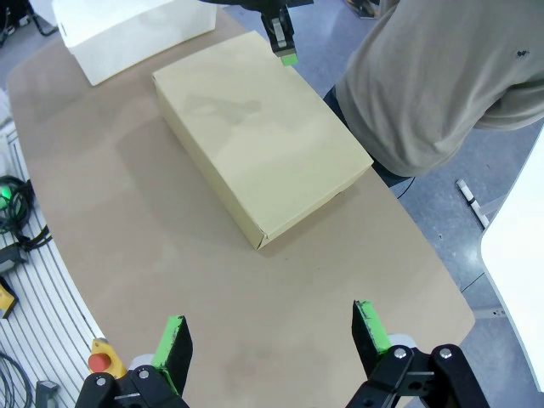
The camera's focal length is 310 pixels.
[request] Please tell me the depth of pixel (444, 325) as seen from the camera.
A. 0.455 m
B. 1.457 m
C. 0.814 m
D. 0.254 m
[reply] A. 0.455 m
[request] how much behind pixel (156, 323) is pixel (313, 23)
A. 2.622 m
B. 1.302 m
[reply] B. 1.302 m
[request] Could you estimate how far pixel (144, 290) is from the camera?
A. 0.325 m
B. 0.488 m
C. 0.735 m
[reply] B. 0.488 m
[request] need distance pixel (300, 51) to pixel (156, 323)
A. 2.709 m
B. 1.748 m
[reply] B. 1.748 m
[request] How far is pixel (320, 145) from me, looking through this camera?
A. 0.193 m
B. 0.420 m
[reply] B. 0.420 m
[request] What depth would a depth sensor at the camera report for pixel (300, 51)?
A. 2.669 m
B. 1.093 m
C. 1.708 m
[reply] C. 1.708 m
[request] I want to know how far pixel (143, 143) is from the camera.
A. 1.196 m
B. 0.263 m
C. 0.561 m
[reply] C. 0.561 m
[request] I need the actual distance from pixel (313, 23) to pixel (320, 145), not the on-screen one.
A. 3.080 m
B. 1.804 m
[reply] B. 1.804 m
